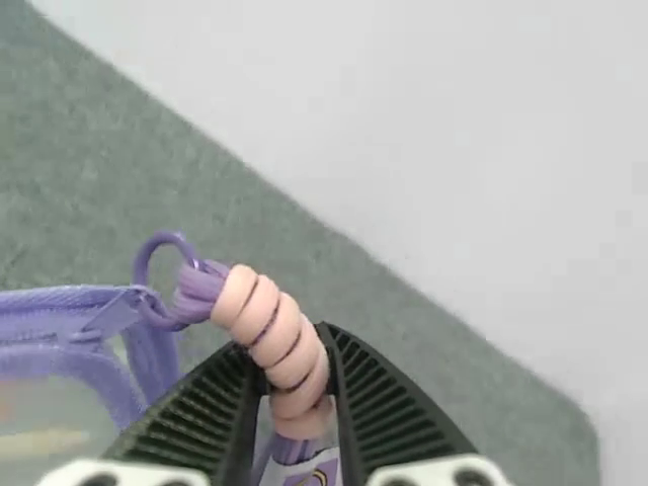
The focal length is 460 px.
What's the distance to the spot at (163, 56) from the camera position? 450 mm, roughly.
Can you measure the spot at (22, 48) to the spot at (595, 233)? About 575 mm.
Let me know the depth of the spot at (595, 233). Looks like 467 mm.
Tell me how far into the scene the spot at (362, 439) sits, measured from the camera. Roughly 87 mm from the viewpoint.
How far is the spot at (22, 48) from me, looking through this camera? Roughly 409 mm from the viewpoint.
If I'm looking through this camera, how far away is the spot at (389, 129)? Approximately 446 mm.
